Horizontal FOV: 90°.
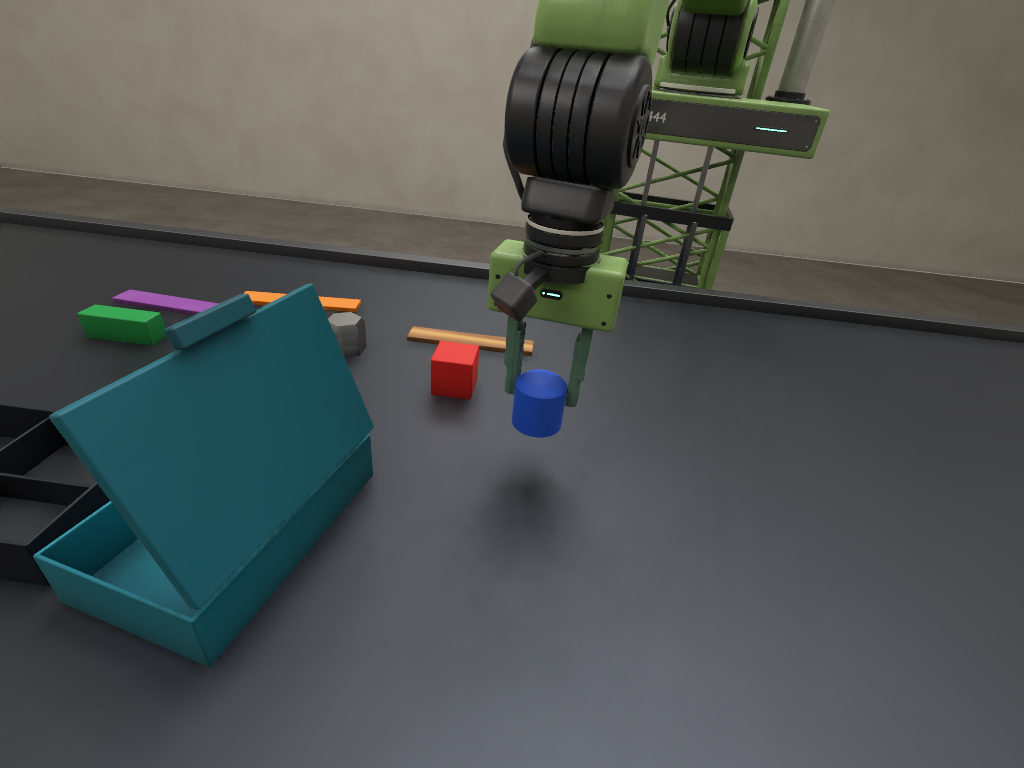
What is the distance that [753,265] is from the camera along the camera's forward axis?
12.709ft

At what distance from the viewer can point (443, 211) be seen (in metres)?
4.260

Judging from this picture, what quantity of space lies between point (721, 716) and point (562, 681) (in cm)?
10.5

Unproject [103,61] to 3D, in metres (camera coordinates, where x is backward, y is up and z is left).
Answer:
(-3.928, 2.460, 3.116)

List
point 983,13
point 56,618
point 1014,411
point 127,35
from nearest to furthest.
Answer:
point 56,618 → point 1014,411 → point 983,13 → point 127,35

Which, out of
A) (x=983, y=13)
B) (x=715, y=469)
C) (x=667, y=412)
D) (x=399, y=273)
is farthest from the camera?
(x=983, y=13)

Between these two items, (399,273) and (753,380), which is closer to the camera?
(753,380)

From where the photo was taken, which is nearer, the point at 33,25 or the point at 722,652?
the point at 722,652

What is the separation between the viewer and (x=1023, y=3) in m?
3.221

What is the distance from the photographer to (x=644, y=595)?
1.343 ft

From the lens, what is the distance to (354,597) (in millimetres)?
386

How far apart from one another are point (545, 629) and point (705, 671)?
0.114 m

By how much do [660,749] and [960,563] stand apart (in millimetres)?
354

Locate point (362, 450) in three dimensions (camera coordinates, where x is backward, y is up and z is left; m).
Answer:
(-0.464, -0.060, 0.135)

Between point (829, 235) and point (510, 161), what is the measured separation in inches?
179.06

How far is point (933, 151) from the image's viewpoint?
3.684 metres

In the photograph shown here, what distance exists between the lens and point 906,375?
775 mm

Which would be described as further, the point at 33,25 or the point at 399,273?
the point at 33,25

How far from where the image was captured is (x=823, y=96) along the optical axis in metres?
3.580

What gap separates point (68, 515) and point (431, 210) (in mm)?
4192

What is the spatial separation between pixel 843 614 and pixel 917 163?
4.624 meters

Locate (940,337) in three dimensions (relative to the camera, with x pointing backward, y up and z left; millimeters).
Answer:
(-912, 82, -759)

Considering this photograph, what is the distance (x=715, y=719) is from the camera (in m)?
0.335
